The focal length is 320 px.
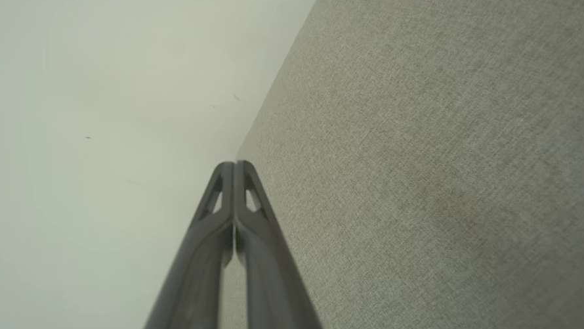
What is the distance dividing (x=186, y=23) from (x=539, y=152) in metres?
0.53

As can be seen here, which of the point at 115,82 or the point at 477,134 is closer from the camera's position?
the point at 477,134

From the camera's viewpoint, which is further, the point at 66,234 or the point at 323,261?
the point at 66,234

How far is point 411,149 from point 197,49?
1.518 feet

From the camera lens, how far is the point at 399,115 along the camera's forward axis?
22.2 centimetres

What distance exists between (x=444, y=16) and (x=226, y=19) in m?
0.41

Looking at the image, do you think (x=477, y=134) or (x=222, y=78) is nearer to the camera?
(x=477, y=134)

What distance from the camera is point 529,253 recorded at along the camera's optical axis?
0.464ft

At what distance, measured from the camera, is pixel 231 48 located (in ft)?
1.85

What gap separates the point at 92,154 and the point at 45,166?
103 mm

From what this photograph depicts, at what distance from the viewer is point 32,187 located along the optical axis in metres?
0.60

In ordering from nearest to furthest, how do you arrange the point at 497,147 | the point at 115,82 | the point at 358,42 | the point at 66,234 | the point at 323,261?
the point at 497,147, the point at 323,261, the point at 358,42, the point at 115,82, the point at 66,234

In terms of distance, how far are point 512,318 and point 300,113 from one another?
26.3cm

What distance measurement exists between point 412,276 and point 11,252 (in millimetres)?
811

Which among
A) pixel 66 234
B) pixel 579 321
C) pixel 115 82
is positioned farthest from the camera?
pixel 66 234

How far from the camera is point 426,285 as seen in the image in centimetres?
17.2

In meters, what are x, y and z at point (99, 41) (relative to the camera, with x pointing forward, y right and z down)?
(0.503, -0.326, -0.211)

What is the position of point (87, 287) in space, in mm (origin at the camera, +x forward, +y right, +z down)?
(763, -528, 320)

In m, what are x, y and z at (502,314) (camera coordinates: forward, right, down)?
(0.143, 0.087, 0.062)

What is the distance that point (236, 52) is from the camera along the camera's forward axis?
0.57 m

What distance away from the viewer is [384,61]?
0.840 feet

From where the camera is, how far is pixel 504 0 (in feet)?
0.59

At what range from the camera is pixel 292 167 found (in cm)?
33.6
